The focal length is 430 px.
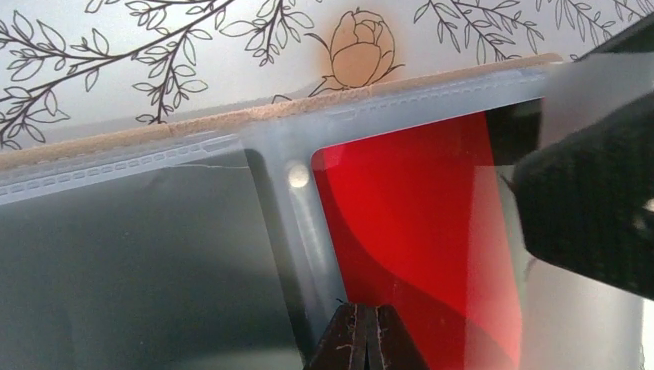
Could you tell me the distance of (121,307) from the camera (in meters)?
0.076

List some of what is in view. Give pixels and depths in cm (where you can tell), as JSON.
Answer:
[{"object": "red card", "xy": [415, 223], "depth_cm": 9.7}, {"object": "clear sleeve", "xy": [594, 83]}]

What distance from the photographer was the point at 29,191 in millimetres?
72

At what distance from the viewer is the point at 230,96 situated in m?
0.094

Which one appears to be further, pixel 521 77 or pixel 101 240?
pixel 521 77

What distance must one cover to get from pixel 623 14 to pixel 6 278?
16.2cm

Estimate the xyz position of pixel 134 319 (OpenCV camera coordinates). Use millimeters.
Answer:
(-33, 23, 77)

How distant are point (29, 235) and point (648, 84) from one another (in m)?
0.108

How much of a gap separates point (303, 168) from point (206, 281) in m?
0.029

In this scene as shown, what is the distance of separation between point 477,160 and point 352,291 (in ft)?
0.140

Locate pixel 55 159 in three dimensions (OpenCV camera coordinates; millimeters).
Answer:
(-48, -5, 80)

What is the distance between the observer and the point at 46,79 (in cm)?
8.5

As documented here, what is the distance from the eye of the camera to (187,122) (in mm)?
91

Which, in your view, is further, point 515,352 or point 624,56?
point 515,352

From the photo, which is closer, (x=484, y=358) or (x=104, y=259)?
(x=104, y=259)

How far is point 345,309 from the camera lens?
88 mm

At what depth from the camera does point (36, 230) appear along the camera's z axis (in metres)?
0.072

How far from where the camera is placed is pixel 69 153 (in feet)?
0.268
